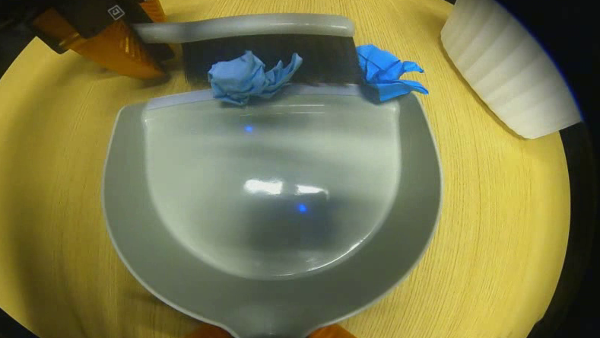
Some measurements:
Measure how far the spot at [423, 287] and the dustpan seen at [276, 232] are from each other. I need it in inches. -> Around 4.2 in
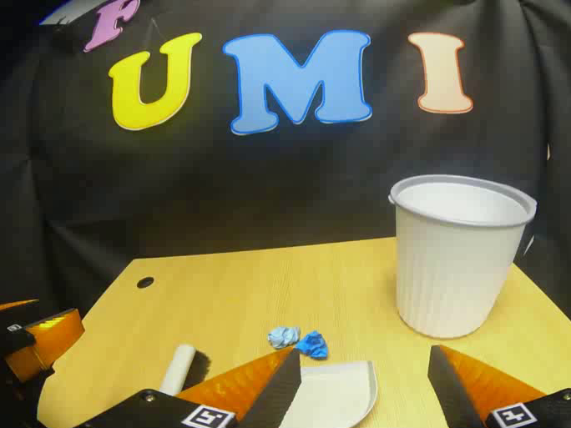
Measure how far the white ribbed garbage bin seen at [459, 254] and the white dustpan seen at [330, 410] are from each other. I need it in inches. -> Around 10.9 in
